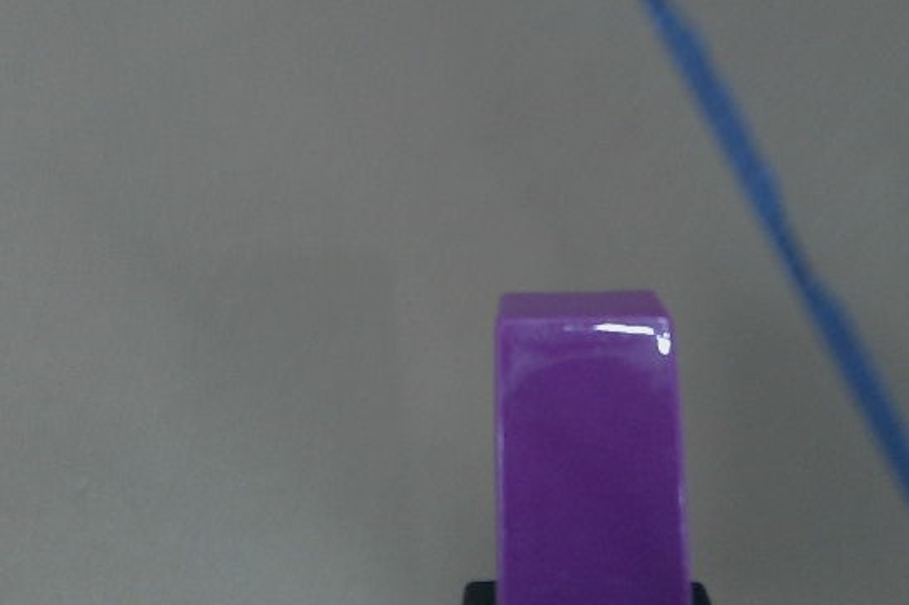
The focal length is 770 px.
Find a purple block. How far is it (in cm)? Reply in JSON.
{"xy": [591, 489], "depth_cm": 12.9}
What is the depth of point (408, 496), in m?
0.22
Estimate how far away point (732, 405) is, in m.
0.23
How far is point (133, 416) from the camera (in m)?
0.21
